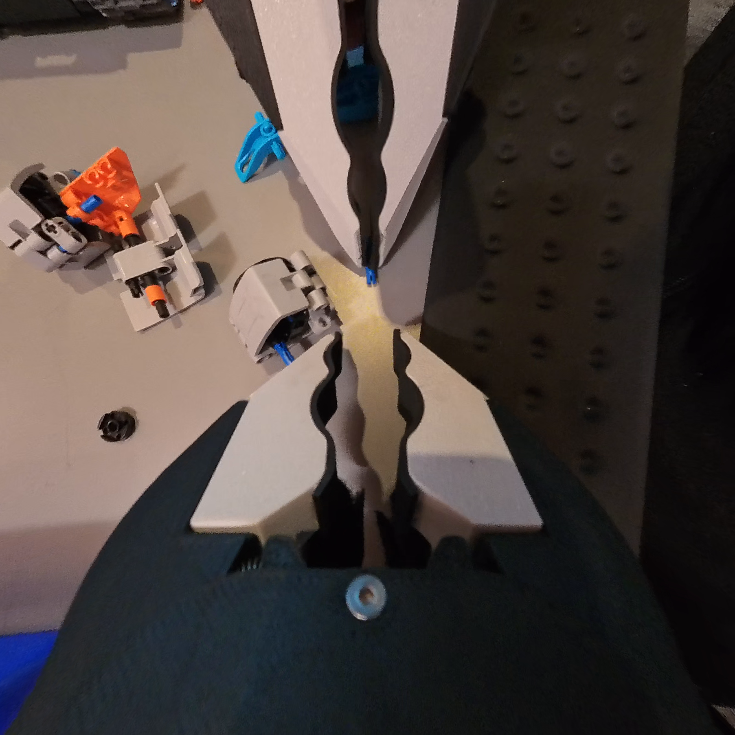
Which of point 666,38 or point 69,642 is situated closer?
point 69,642

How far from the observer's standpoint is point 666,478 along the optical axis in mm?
150

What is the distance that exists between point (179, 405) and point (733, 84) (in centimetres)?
28.9

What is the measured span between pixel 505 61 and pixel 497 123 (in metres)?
0.031

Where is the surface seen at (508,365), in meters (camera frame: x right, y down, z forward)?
(0.060, 0.000, 0.139)

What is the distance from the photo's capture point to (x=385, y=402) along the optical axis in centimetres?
16.2

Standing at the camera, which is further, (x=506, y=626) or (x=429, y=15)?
(x=429, y=15)

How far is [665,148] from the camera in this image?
14.3cm

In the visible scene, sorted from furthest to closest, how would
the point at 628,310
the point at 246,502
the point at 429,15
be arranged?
the point at 628,310
the point at 429,15
the point at 246,502

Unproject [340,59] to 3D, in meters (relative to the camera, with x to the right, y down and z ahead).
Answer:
(-0.009, -0.097, 0.105)

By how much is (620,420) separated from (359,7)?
192 mm

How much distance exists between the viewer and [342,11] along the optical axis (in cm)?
9.8

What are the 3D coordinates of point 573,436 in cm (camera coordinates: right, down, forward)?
(8.5, 2.9, 13.4)

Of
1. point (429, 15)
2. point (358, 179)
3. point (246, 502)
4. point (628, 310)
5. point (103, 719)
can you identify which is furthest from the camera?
point (358, 179)

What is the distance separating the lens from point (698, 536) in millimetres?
149

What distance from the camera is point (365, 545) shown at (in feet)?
0.509

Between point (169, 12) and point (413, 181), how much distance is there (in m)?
0.189

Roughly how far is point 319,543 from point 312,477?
10.4 cm

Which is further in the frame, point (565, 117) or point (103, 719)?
point (565, 117)

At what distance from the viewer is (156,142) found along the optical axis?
0.187 meters

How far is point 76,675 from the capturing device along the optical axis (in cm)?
4.5

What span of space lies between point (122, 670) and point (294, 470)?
0.124 ft

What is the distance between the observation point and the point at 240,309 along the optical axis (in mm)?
141
